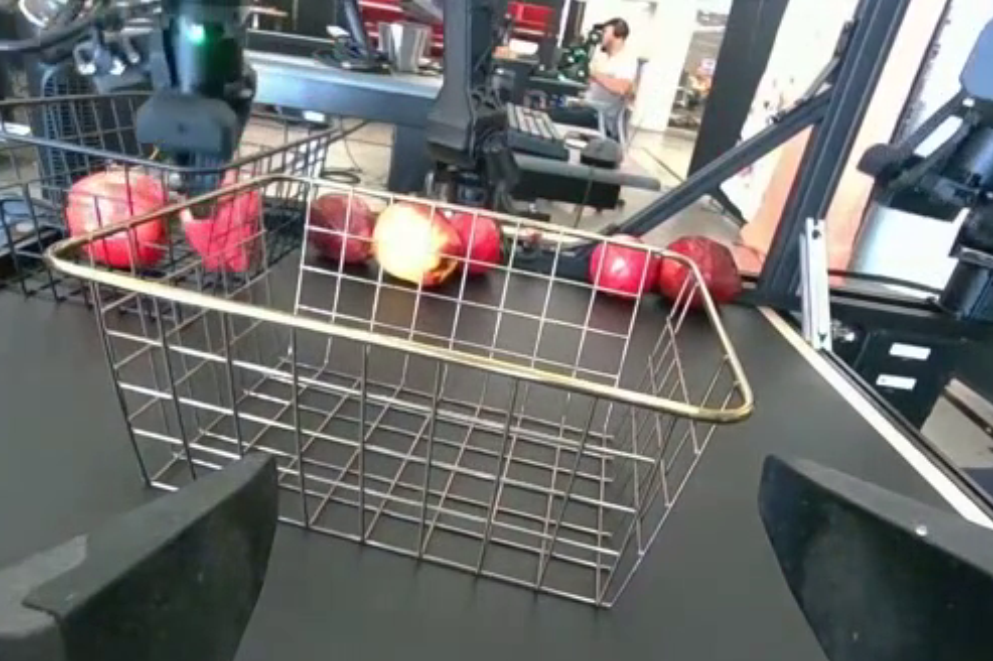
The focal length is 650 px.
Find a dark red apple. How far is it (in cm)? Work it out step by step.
Position in the image: (623, 267)
Edge pixels: (616, 295), (628, 246)
Apparent span = sqrt((628 - 616)^2 + (295 - 246)^2) = 50 px
Actual span: about 5.5 cm
Depth = focal length * actual span / apparent span = 650 * 5.5 / 50 = 71.5 cm
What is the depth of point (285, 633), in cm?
27.2
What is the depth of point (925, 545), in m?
0.074
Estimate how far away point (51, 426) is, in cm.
36.7
